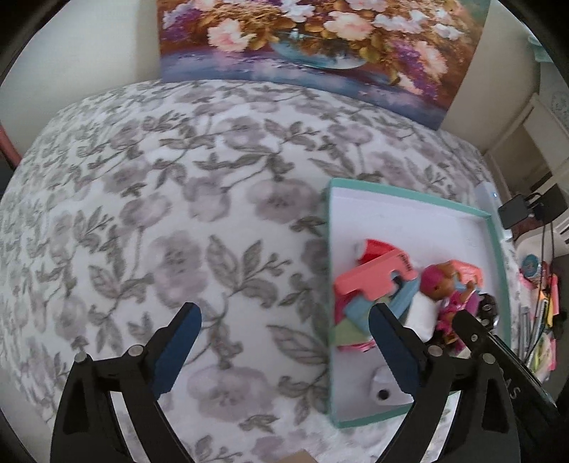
Kindly provide the distance between the spot at pixel (170, 347) and the grey floral bedspread at (178, 214). [centimeters] Roughly is fine. Number only.
17
Kindly provide the distance between the spot at pixel (254, 410) and the spot at pixel (336, 347). [centimeters] Roughly is fine. Number only.
9
Kindly provide the distance between the spot at pixel (357, 293) and the spot at pixel (398, 227). [centimeters] Roughly is fine. Number only.
12
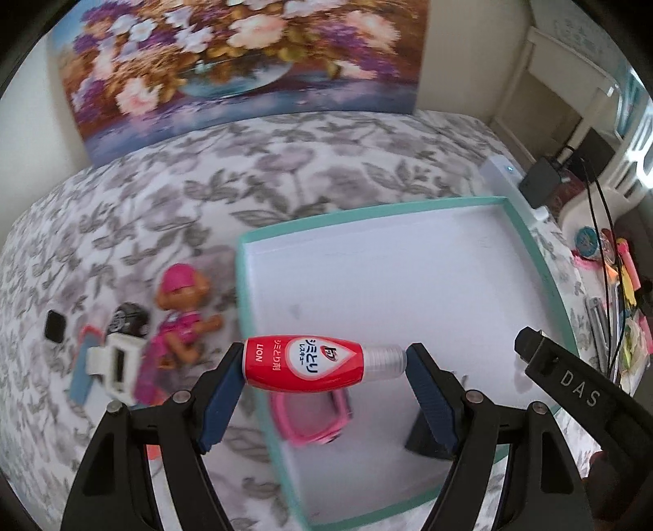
Kindly provide the distance between the spot at pixel (438, 150) and the spot at pixel (447, 362). [centimeters] Roughly is fine. Number only.
28
Kindly provide the distance between the spot at pixel (281, 225) and the teal-rimmed tray at (367, 217). [centimeters] Roughly is fine. Number only.
7
Kindly provide the distance between the spot at pixel (453, 313) and the spot at pixel (256, 180). [centimeters] Roughly is fine. Number only.
24
